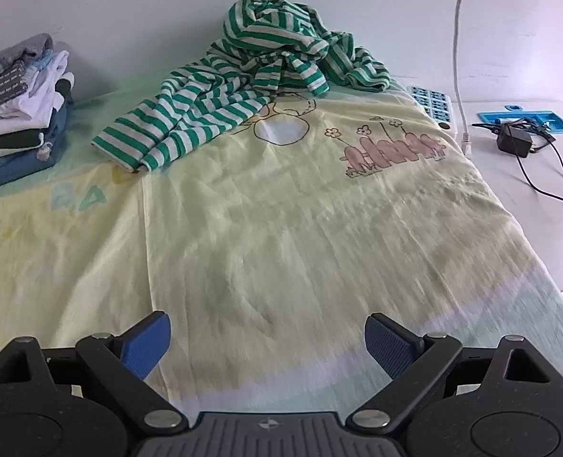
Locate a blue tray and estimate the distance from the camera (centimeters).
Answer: column 522, row 117, 66.1 cm
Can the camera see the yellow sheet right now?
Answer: Yes.
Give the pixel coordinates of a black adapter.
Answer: column 515, row 142
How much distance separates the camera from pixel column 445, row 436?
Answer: 5.0 cm.
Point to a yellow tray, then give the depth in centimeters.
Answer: No yellow tray in this image.
